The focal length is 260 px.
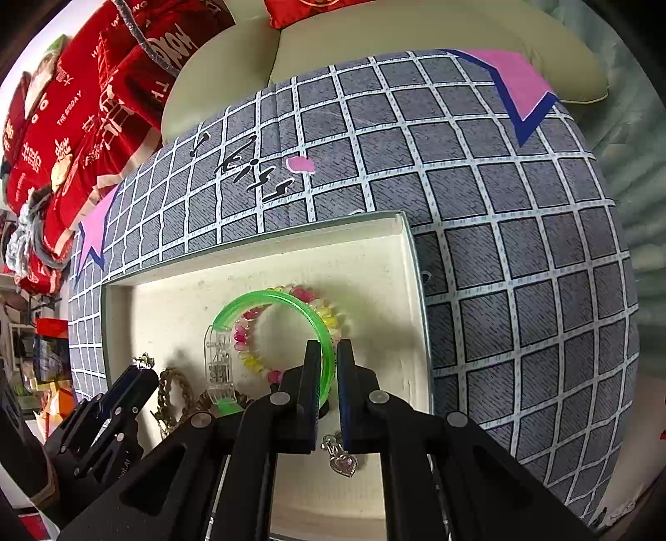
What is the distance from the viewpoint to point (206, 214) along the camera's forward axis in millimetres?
194

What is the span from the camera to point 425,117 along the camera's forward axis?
151 millimetres

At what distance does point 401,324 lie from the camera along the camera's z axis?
141 millimetres

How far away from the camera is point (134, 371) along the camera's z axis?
0.152 m

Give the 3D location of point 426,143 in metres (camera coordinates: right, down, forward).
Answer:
(0.069, -0.098, 0.150)

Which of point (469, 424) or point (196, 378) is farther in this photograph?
point (196, 378)

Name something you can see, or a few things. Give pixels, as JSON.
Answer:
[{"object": "green bangle", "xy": [271, 300]}, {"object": "pink-and-yellow bead bracelet", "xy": [246, 337]}]

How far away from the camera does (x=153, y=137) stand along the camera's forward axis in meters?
0.532

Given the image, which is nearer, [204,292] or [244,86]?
[204,292]

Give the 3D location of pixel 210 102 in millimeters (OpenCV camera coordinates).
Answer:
(-199, -313, 326)

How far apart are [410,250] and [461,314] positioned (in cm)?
5.5

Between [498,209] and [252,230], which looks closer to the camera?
[498,209]

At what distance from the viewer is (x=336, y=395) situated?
14.5cm

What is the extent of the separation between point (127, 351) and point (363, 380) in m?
0.259

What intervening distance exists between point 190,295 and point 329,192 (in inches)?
5.27

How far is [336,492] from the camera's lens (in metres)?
0.137

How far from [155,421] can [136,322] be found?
0.104 meters

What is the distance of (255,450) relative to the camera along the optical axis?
0.175 ft
